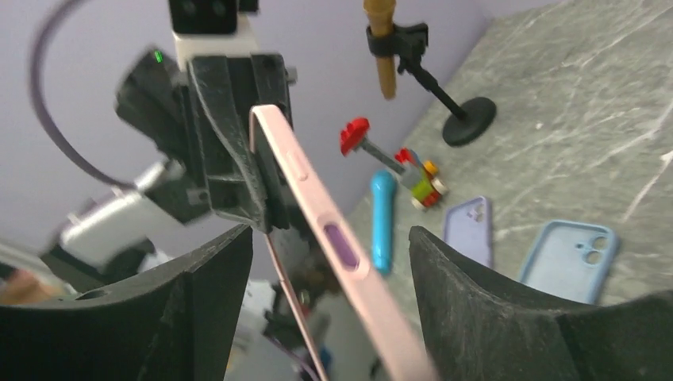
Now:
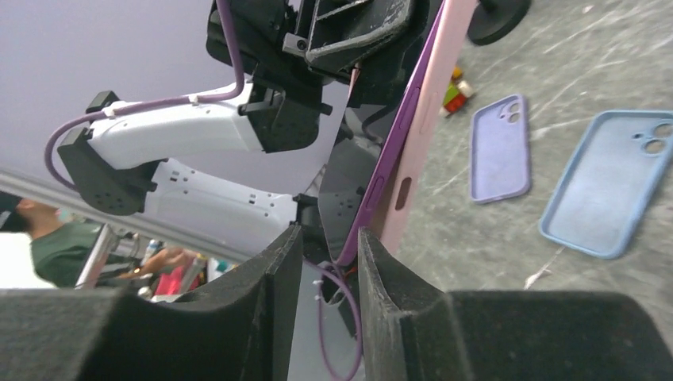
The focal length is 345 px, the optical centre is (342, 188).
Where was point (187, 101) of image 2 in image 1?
moved
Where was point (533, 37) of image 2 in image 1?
[497, 145]
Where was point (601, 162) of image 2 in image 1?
[551, 268]
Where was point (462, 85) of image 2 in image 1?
[436, 182]
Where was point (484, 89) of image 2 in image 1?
[456, 187]
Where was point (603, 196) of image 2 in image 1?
hidden
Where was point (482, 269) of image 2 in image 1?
hidden
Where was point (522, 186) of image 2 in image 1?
hidden
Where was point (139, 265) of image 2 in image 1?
hidden
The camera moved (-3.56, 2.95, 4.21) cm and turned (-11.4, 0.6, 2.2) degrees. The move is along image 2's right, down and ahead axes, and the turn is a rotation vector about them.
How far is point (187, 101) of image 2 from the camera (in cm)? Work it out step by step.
In image 1: it moved, so can't triangulate
Depth by eye ≈ 35.5 cm
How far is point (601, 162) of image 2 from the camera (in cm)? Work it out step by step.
In image 1: (551, 268)
Lens distortion: small
Corrected for the turn = (551, 268) rotated by (11.4, -0.6, -2.2) degrees = (543, 190)
Disparity in x = 543 - 601 = -58 px
Pixels from centre = 543 - 342 = 201 px
Depth = (focal length × move right - pixels from centre × move ahead) / disparity = (345 × (-3.56) - 201 × 4.21) / (-58) = (-1228.2 - 846.21) / (-58) = -2074.41 / (-58) = 35.8 cm
